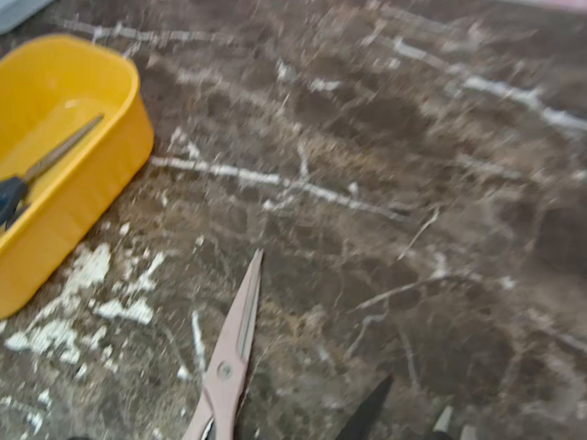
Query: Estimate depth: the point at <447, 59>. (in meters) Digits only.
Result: 0.372
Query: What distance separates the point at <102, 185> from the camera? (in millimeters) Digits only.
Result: 284
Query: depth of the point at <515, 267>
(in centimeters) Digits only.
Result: 26.5
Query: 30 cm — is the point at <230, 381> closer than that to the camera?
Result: Yes.
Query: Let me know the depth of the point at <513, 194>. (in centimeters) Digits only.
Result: 29.4
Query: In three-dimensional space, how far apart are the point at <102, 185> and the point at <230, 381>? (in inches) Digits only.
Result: 7.3
